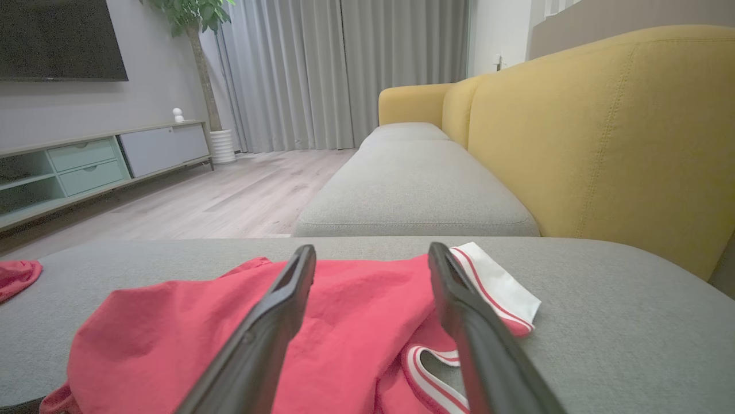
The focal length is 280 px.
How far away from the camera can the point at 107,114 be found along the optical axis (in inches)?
85.70

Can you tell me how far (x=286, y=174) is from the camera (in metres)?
2.653

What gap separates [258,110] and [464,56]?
2712 mm

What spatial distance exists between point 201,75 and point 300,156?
1.363m

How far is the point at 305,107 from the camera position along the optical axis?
146.99 inches

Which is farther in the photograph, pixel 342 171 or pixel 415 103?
pixel 415 103

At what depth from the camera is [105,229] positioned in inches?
64.59

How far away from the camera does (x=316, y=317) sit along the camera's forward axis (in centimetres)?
26.5

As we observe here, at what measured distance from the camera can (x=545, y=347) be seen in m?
0.239

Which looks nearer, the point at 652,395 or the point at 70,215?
the point at 652,395

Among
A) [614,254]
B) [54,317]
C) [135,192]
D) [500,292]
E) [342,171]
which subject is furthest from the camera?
[135,192]

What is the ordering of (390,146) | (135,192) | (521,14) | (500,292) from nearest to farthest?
(500,292) → (390,146) → (521,14) → (135,192)

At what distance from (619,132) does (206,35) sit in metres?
4.240

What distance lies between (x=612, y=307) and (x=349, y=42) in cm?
391.3

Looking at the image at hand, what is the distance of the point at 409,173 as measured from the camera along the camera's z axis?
85.4cm

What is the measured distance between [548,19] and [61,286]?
1.910 metres

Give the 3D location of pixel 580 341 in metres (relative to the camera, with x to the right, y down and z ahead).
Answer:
(0.186, 0.097, 0.242)

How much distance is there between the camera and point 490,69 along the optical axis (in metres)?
2.266

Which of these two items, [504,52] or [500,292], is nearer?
[500,292]

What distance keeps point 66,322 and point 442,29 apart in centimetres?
397.3

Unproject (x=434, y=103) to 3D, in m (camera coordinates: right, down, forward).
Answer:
(0.627, -1.195, 2.651)

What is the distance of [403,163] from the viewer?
983mm

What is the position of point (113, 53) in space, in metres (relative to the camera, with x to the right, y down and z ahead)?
(-2.035, -1.418, 2.151)
